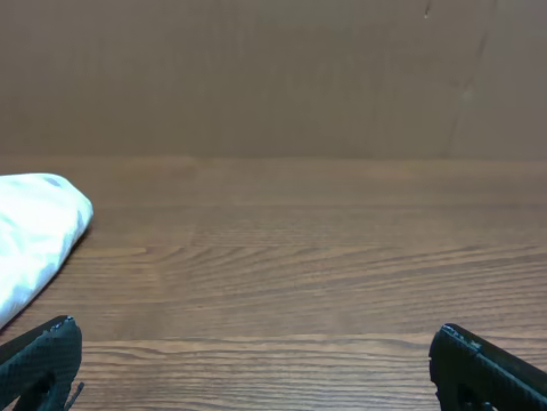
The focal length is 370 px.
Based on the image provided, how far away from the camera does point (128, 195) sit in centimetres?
48.3

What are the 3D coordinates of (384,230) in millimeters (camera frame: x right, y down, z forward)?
(132, 29, 445)

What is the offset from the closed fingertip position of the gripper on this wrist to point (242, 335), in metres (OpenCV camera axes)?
(-0.021, 0.071, 0.204)

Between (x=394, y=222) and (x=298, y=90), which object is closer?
(x=394, y=222)

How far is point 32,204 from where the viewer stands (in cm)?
36.9

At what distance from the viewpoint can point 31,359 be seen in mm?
73

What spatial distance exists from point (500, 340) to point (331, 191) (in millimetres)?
271

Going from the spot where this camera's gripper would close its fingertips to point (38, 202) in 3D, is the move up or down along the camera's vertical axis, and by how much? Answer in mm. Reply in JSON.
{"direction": "up", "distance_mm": 37}

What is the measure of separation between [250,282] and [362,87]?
367 mm

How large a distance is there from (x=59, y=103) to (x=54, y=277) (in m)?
0.32

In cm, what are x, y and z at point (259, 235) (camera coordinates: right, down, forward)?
(-1.6, 3.4, 41.9)

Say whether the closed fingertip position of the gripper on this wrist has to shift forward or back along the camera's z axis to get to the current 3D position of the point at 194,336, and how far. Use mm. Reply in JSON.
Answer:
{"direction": "forward", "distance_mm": 199}

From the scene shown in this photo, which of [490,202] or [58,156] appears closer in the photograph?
[490,202]

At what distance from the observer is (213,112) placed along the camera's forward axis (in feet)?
1.86

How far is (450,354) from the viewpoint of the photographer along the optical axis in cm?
8.9

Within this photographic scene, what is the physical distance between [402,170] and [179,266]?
0.39 meters

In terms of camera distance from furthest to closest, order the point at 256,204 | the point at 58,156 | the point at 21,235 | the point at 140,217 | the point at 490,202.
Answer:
the point at 58,156 → the point at 490,202 → the point at 256,204 → the point at 140,217 → the point at 21,235

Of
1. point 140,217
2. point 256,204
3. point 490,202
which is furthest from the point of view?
point 490,202

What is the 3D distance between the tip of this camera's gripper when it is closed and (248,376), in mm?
195

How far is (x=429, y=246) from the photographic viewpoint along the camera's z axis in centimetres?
42.2

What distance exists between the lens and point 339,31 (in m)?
0.52

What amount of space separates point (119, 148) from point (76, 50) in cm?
15.2

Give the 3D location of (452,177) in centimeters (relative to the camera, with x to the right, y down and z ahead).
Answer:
(27.7, -4.3, 58.2)

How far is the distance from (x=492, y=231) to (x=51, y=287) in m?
0.49

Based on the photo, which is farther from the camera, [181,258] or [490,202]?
[490,202]

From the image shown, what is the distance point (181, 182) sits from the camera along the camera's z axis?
1.714ft

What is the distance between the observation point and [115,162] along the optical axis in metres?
0.57
